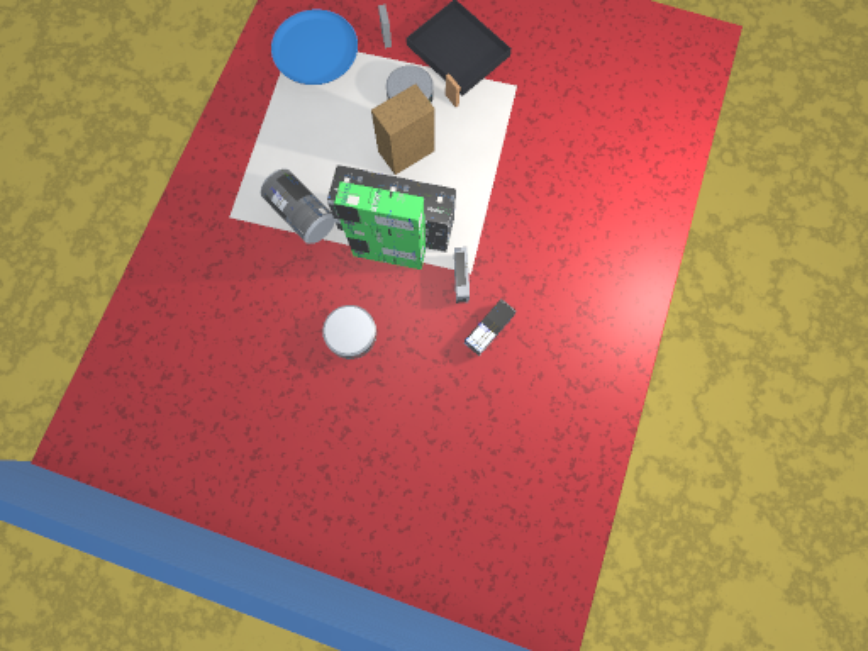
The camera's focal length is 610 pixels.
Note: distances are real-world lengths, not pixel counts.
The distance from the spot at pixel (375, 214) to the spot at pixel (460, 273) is 20.5 cm.
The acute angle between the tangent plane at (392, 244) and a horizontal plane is 90°.
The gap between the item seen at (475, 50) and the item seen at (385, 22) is 2.8 cm.
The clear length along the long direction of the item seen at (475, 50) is 14.7 cm.
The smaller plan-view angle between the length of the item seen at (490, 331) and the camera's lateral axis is 49°.
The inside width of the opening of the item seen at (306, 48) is 15.6 cm.
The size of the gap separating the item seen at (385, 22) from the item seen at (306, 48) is 4.8 cm.
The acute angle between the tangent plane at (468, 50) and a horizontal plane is 0°.
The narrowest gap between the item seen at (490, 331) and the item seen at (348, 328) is 14.4 cm.
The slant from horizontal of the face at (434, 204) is 0°.
